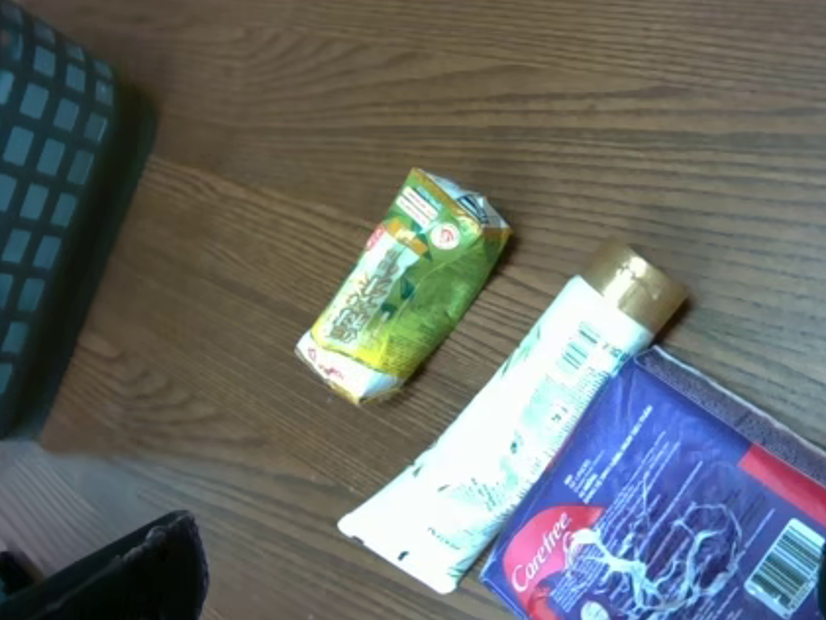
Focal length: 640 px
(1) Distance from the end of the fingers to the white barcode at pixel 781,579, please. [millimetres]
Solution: 181
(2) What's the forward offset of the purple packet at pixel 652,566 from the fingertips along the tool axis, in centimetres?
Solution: 11.5
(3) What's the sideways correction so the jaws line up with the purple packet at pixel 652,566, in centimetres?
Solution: 5.6 right
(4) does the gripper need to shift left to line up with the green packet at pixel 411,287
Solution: Yep
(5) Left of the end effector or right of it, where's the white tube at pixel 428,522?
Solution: left
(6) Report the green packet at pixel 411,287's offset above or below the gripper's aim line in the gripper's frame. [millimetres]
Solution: 62 down
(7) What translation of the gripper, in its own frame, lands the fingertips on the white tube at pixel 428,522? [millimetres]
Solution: 41 left, 155 down, 173 forward
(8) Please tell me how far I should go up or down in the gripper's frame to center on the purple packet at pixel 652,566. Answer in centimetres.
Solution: 12.3 down
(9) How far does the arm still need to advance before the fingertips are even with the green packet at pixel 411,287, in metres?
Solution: 0.256
